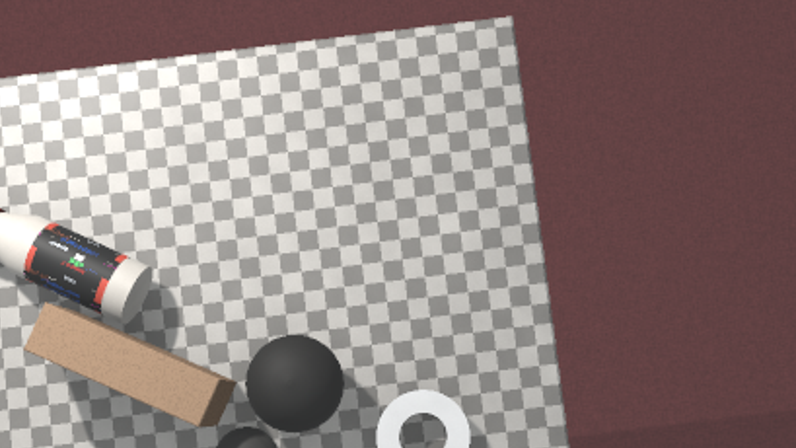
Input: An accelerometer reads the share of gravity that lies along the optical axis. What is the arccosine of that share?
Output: about 10°
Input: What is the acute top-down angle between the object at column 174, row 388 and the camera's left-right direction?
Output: about 24°
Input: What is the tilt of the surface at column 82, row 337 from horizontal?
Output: about 0°
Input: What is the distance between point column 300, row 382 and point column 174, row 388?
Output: about 7.8 cm
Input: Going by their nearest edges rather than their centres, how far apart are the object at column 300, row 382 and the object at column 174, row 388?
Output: about 1.1 cm
